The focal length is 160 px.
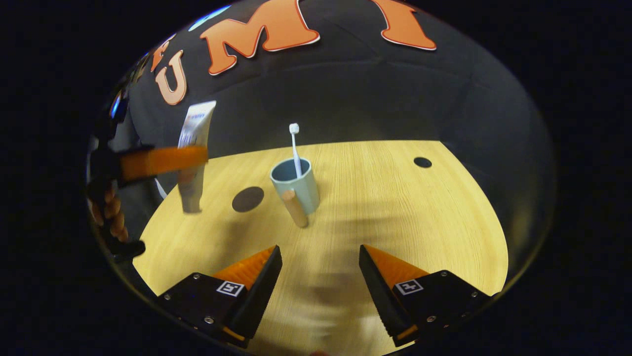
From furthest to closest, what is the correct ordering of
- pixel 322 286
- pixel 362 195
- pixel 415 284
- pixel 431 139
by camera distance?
pixel 431 139 → pixel 362 195 → pixel 322 286 → pixel 415 284

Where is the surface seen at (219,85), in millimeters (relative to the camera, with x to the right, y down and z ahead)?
(-314, -355, 344)

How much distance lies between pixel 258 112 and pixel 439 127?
1.943 ft

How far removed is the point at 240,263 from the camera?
10.4 centimetres

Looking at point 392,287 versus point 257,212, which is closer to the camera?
point 392,287

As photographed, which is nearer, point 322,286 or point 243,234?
point 322,286

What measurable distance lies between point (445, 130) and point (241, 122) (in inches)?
27.52

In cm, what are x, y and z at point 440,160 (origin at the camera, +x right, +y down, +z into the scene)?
(34.8, -6.7, 34.2)

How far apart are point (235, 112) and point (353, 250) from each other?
560 millimetres

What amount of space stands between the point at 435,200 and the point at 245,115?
600mm

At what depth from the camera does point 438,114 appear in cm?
33.4

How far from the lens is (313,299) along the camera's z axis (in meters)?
0.163

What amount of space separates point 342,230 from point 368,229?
1.80 inches

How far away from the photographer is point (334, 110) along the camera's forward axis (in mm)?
411

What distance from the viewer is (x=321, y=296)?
0.166 m

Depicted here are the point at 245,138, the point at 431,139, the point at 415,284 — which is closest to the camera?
the point at 415,284

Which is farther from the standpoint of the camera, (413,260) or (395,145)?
(395,145)

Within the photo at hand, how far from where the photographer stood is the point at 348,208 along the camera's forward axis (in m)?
0.298

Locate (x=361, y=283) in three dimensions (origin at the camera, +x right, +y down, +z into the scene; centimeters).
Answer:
(6.3, 16.4, 17.7)

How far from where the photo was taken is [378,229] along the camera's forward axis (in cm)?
24.6

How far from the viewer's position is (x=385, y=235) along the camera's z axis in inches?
9.14

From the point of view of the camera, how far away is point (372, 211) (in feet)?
0.919

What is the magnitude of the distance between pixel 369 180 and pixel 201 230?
17.26 inches
